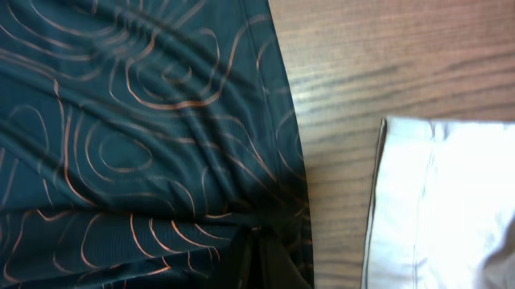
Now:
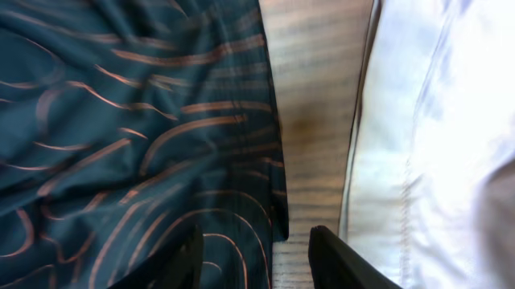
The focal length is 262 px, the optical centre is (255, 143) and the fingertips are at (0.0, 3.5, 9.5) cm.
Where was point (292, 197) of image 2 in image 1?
[318, 267]
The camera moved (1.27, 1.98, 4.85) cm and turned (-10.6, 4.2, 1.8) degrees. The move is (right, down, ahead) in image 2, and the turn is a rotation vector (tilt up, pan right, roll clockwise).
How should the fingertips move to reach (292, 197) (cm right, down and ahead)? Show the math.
Match in image 1: (318, 267)
Lens distortion: small, but the point shifts too little to triangulate reliably
Estimated depth ≈ 14.4 cm
Right of the camera = (x - centre x) × depth / focal length = (292 - 255) × 14.4 / 262 = 2.0 cm
Down from the camera = (y - centre y) × depth / focal length = (197 - 143) × 14.4 / 262 = 3.0 cm
From the fingertips = (right, down, depth) - fingertips = (2.0, 3.0, 14.4) - (0.0, 3.5, 9.5) = (2.0, -0.5, 4.9) cm
Between the fingers? no
